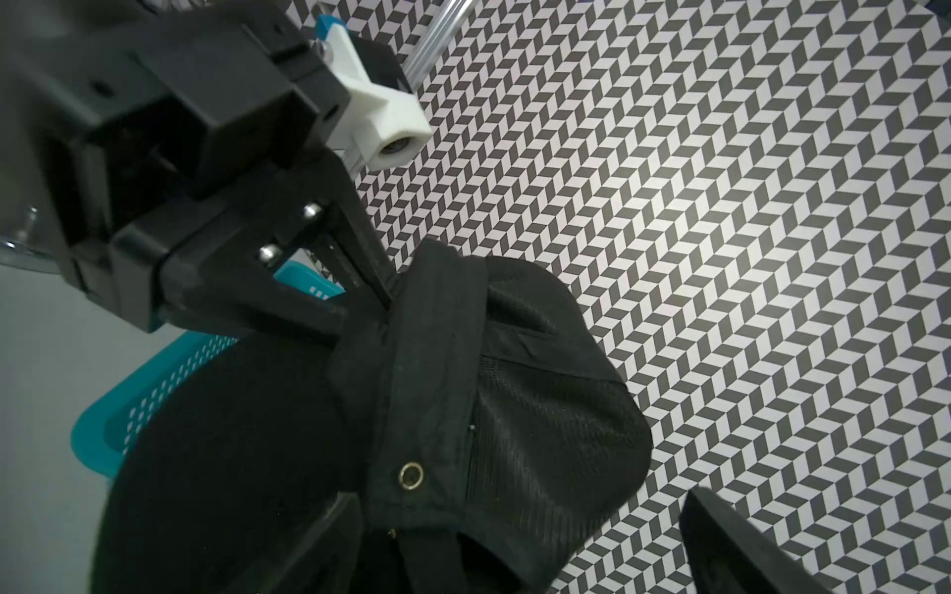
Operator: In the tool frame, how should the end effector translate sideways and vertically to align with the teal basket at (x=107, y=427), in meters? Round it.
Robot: Move the gripper 0.30 m left and 0.10 m down.
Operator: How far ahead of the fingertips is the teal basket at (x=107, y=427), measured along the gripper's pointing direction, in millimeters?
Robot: 126 mm in the pointing direction.
